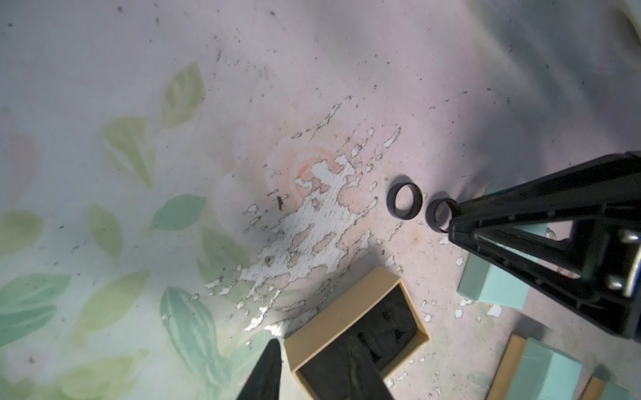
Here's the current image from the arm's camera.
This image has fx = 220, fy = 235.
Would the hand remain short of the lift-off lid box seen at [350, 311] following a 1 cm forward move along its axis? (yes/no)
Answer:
yes
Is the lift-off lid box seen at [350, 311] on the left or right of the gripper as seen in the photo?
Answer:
right
